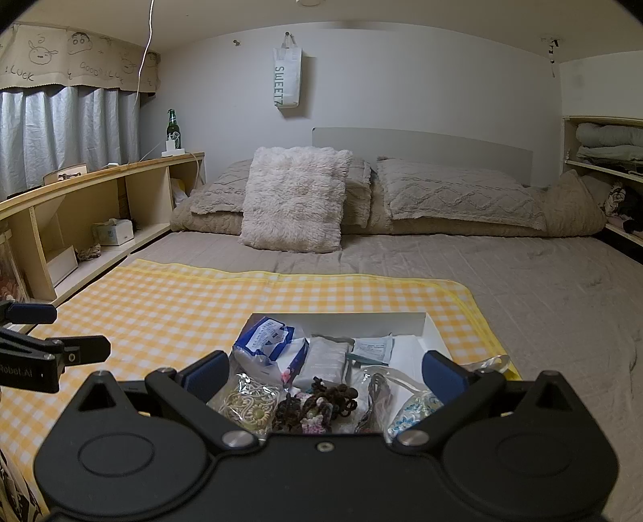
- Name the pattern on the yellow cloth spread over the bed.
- Gingham check
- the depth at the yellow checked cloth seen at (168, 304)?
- approx. 0.629 m
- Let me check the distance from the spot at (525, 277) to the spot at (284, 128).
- approx. 1.202 m
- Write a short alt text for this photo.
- A black gripper faces an open white box of packaged small items on a bed covered with a yellow and white cloth.
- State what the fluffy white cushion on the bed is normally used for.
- Resting or leaning on
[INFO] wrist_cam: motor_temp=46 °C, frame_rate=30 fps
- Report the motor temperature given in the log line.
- The motor temperature is 46 °C.
